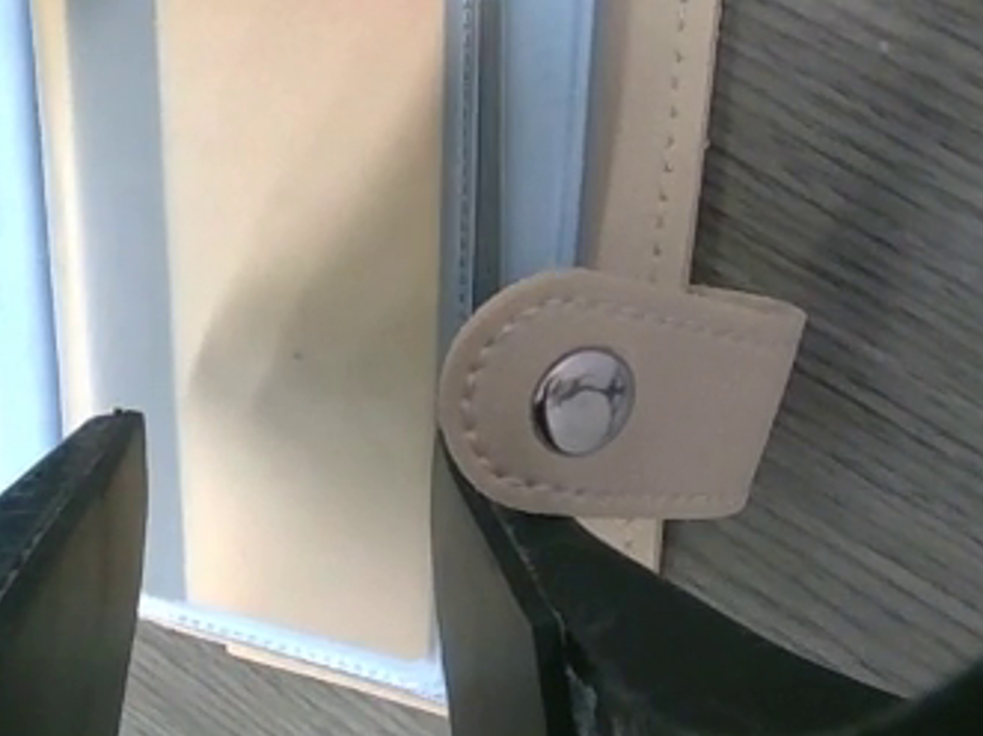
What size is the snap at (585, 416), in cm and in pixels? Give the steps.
Real span ≈ 1.1 cm
Edges: (585, 351), (585, 455)
Apparent span = 455 − 351 = 104 px
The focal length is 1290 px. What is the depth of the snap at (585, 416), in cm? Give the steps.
Distance = focal length × real span / apparent span = 1290 × 1.1 / 104 = 13.6 cm
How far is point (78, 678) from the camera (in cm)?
11.0
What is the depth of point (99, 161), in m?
0.166
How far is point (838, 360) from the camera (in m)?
0.136
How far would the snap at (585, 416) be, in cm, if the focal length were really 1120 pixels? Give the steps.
Distance = focal length × real span / apparent span = 1120 × 1.1 / 104 = 11.8 cm
